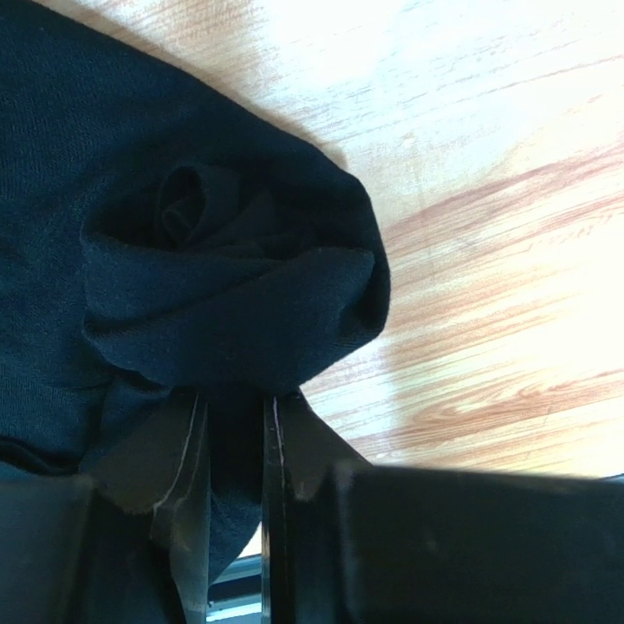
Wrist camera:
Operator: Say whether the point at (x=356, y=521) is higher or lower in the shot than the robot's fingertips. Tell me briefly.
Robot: In the shot, the point at (x=356, y=521) appears lower than the robot's fingertips.
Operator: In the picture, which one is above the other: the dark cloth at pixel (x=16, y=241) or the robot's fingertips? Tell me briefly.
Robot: In the picture, the dark cloth at pixel (x=16, y=241) is above the robot's fingertips.
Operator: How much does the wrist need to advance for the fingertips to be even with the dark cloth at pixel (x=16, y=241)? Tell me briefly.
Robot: 0.021 m forward.
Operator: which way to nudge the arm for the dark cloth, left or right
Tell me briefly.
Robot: left
